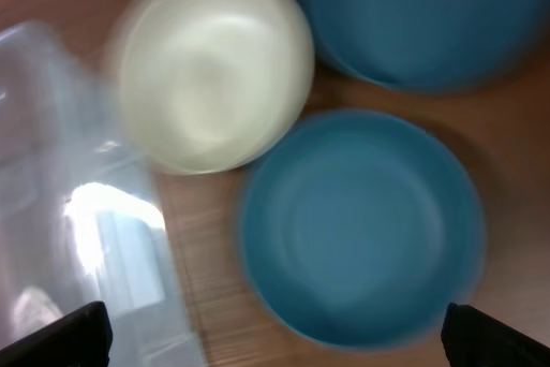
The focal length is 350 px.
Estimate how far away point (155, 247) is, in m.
0.39
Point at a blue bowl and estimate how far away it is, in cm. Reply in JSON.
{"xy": [363, 239], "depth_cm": 33.1}
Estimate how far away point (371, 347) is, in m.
0.30
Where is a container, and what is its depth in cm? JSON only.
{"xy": [56, 234], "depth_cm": 41.9}
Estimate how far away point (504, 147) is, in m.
0.31
